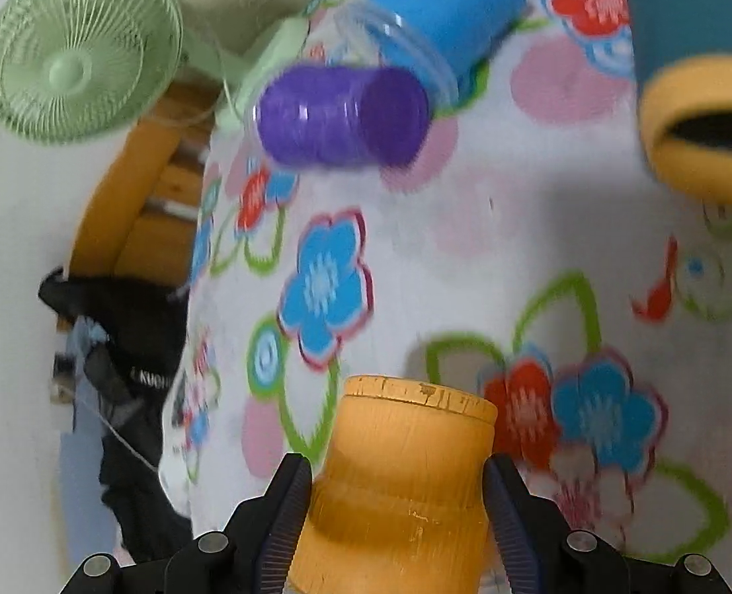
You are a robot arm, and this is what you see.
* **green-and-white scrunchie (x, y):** No green-and-white scrunchie visible
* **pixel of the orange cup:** (400, 502)
